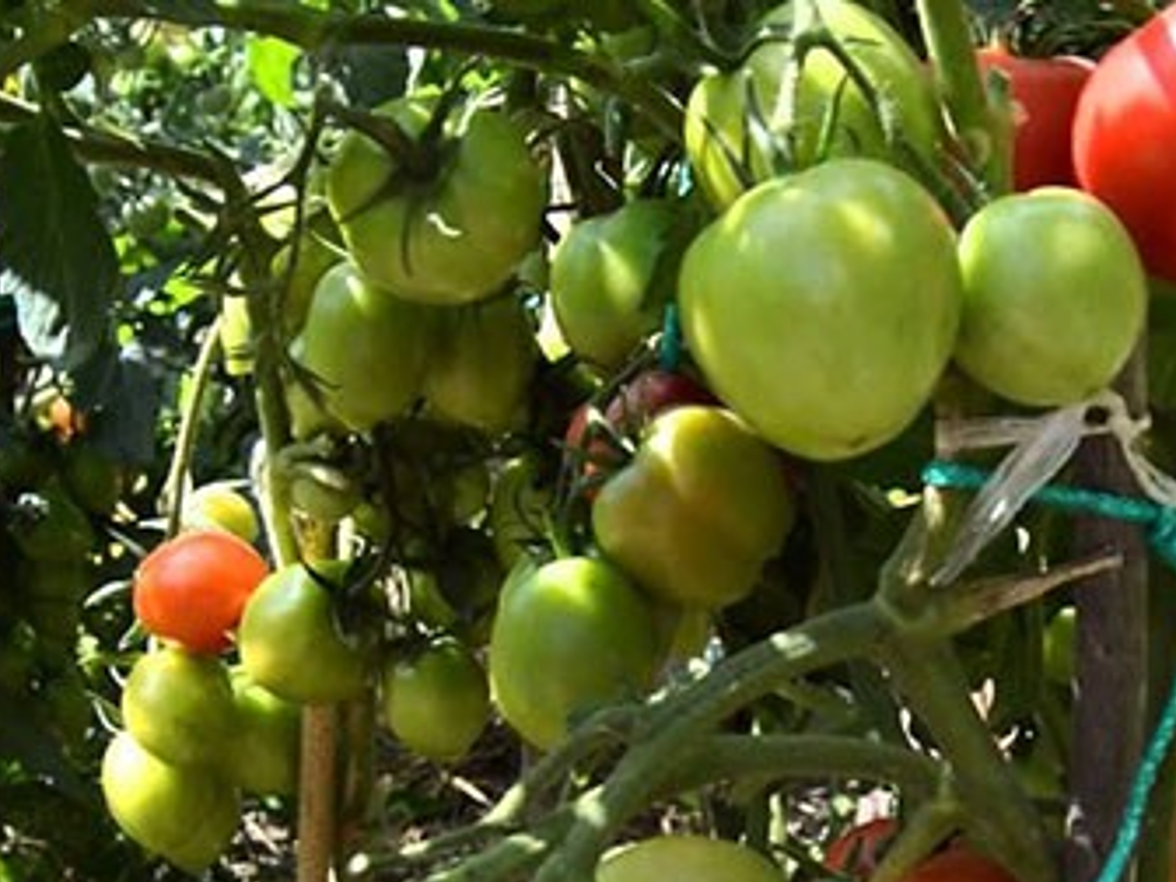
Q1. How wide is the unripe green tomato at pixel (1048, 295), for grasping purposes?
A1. 5.0 cm.

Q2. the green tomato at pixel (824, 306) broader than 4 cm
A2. Yes.

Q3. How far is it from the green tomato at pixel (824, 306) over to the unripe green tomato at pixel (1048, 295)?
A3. 5.4 cm.

